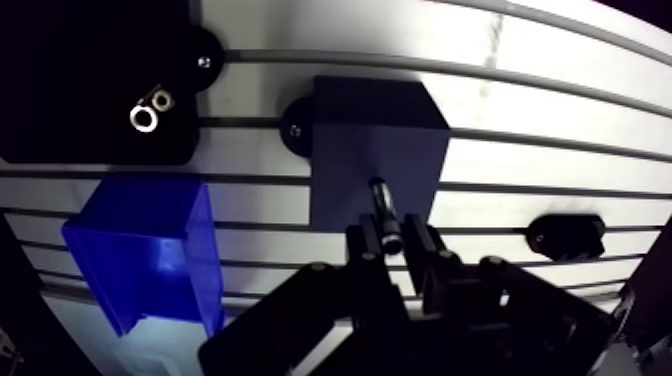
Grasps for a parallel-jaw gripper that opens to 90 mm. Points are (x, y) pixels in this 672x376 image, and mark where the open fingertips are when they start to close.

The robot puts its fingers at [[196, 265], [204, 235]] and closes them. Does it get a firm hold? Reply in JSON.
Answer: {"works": false, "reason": "too_narrow"}

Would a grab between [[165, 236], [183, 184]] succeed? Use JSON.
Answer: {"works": true}

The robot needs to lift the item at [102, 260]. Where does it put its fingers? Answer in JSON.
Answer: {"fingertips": [[182, 256], [219, 245]]}

